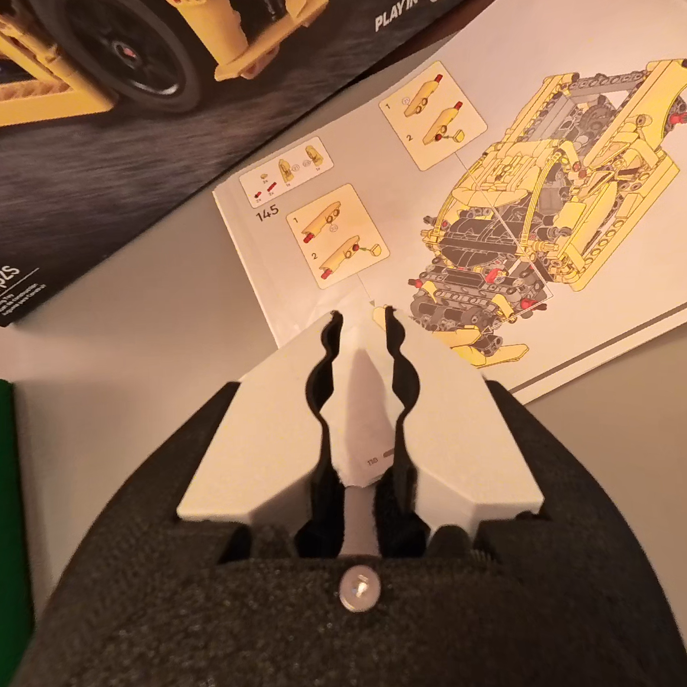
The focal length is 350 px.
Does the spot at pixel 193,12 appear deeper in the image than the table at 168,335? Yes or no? no
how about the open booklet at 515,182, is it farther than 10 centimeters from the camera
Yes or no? yes
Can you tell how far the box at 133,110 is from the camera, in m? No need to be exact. 0.17 meters
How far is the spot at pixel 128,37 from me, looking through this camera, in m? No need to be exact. 0.15 meters
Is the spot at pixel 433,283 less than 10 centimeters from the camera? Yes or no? no
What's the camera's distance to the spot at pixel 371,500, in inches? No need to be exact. 6 inches
